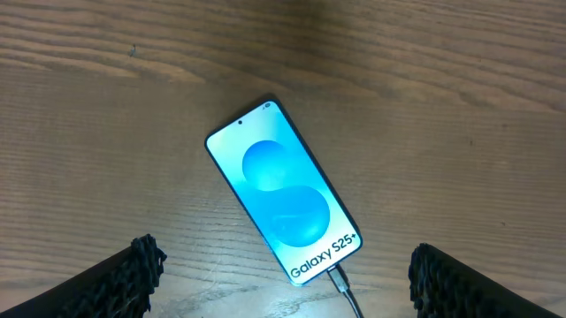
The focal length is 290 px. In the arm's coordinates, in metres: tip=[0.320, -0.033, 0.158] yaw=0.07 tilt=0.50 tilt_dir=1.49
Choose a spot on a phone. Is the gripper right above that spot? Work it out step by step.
Phone: pixel (283, 199)
Spot straight below the gripper: (269, 205)
Error right in the picture ≈ 0.012 m
Error up in the picture ≈ 0.005 m
Picture right, in the arm's axes = (cos(yaw), sin(yaw)) = (cos(0.07), sin(0.07)) = (0.998, 0.070)
Picture up, in the arm's axes = (-sin(yaw), cos(yaw)) = (-0.070, 0.998)
Move = error right × picture right + error up × picture up = 0.012 × (0.998, 0.070) + 0.005 × (-0.070, 0.998) = (0.012, 0.006) m
New position = tip + move = (0.320, -0.033) + (0.012, 0.006) = (0.332, -0.027) m
Distance to move = √(0.012² + 0.006²) = 0.013 m
Lined up (within 0.02 m)? 0.013 < 0.02, so yes
